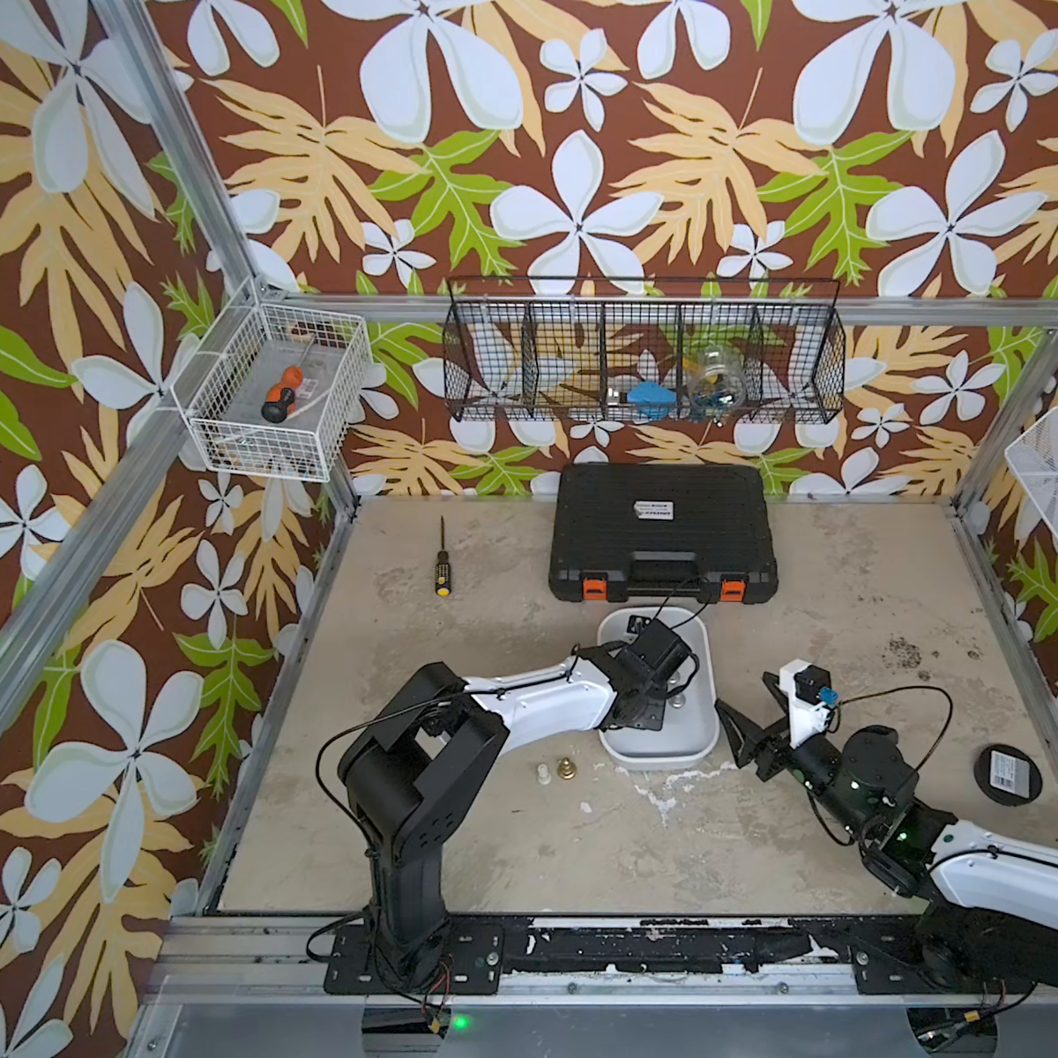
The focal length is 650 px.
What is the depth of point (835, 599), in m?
1.094
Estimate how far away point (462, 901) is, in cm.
80.2
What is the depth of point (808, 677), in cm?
68.0
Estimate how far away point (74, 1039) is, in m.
0.634
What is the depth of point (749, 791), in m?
0.887
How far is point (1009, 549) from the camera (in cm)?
113.9
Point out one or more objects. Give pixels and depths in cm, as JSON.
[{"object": "yellow black screwdriver", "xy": [443, 563], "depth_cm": 111.2}, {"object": "black tool case", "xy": [637, 531], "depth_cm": 110.4}, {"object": "black base rail", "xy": [881, 955], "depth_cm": 72.7}]
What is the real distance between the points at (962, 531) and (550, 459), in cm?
79.7
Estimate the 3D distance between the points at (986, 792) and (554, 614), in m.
0.677
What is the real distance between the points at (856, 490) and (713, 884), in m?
0.783
